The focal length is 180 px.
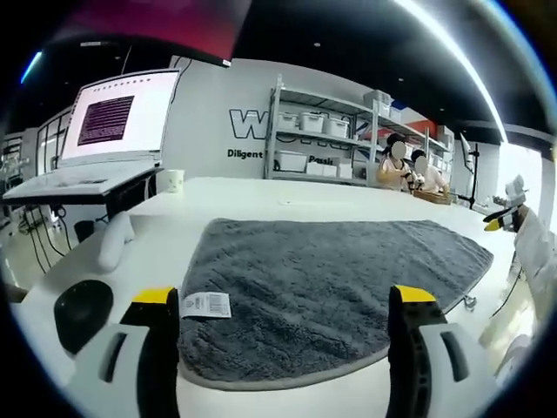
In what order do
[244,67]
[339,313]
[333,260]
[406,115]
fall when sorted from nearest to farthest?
[339,313] → [333,260] → [244,67] → [406,115]

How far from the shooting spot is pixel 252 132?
8.555 ft

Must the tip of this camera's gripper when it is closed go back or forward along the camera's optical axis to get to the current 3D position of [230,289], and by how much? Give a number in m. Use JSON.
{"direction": "forward", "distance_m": 0.055}

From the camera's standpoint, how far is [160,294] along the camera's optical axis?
7.9 cm

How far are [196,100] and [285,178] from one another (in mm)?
1893

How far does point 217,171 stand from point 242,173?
39.4 cm

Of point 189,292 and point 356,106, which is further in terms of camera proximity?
point 356,106

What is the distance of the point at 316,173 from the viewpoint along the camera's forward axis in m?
2.551

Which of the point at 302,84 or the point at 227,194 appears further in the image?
the point at 302,84

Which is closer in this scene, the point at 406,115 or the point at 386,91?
the point at 386,91

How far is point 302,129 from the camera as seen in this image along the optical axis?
221.0cm

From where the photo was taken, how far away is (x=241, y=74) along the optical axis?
2275mm

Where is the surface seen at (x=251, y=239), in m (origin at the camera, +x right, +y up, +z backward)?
(-0.052, -0.051, -0.306)

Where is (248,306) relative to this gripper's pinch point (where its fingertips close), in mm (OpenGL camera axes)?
(-31, -44, -35)

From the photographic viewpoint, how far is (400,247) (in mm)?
307

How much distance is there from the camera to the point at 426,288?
0.179m

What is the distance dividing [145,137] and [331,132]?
2.360 metres

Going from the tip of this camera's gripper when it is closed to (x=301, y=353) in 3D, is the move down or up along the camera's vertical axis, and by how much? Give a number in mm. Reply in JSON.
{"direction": "down", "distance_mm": 63}

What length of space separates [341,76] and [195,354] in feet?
12.417

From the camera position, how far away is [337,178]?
2.602 m

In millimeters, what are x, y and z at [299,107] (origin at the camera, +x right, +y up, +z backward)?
(277, 1616, -2616)

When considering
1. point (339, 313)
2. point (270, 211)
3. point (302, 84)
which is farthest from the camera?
point (302, 84)

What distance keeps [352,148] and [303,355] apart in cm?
337.8

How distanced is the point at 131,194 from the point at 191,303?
2571 mm

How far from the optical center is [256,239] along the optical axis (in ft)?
1.011

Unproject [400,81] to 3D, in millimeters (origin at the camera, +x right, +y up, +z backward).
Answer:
(2186, 2353, -2246)

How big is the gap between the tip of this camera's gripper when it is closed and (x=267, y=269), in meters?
0.107
